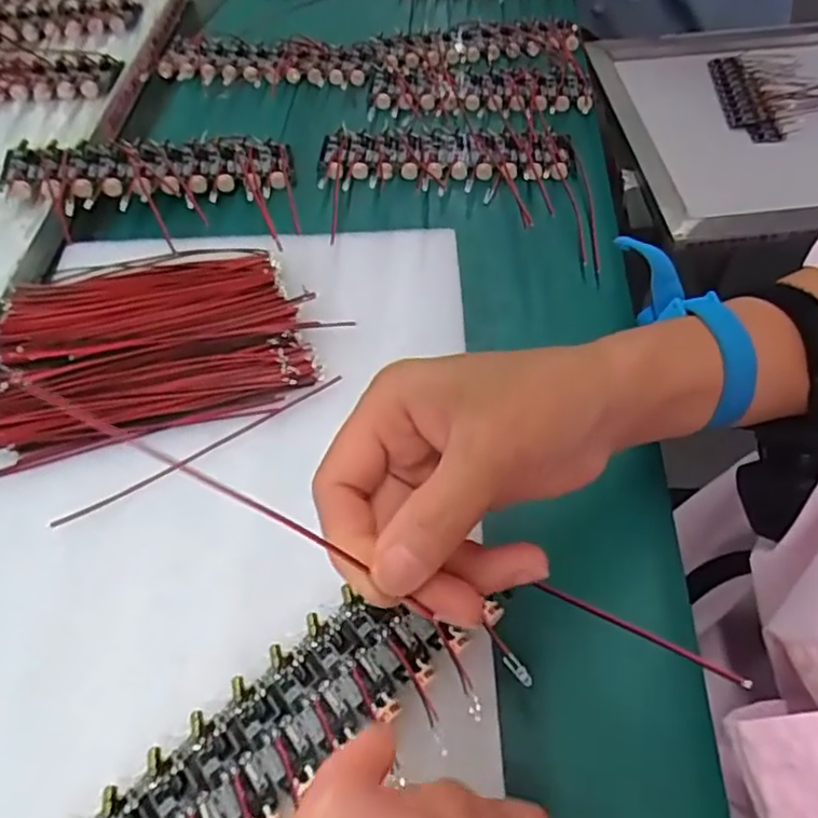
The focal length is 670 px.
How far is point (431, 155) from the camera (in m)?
0.421
